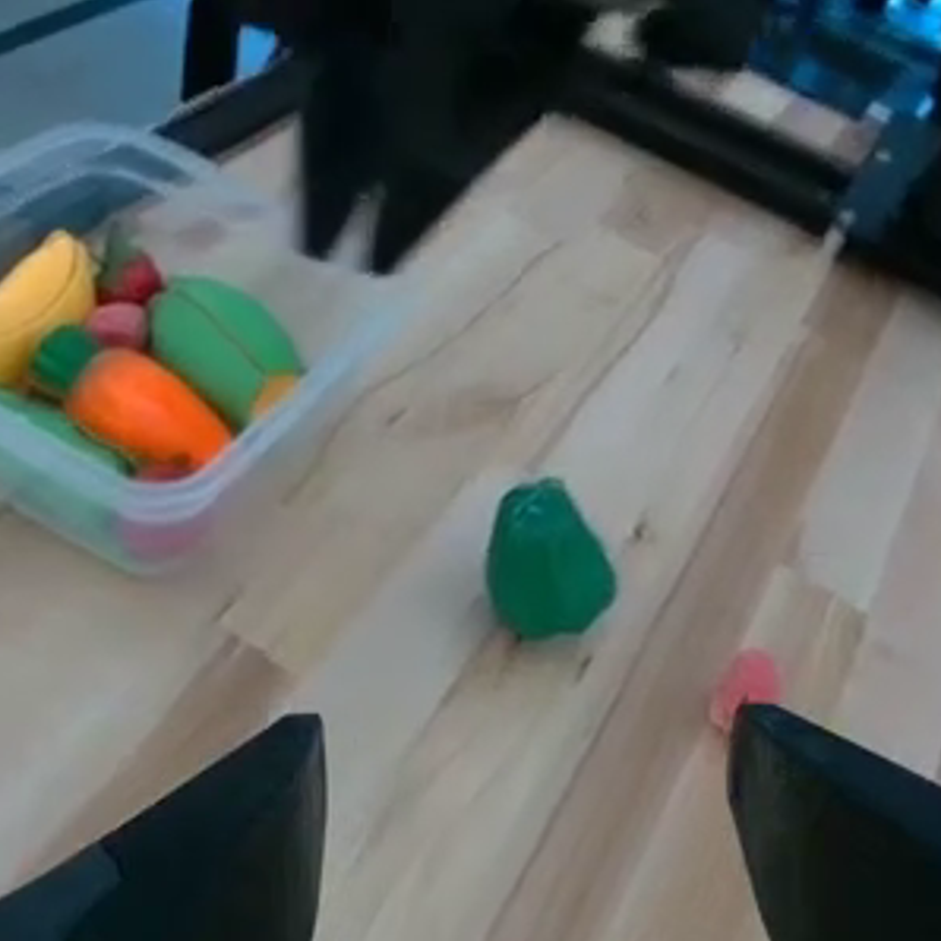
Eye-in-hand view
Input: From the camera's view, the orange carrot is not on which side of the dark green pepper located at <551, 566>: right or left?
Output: right
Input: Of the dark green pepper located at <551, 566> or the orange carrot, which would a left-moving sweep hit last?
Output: the orange carrot
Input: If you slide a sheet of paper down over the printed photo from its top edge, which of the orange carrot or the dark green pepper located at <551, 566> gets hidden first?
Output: the orange carrot
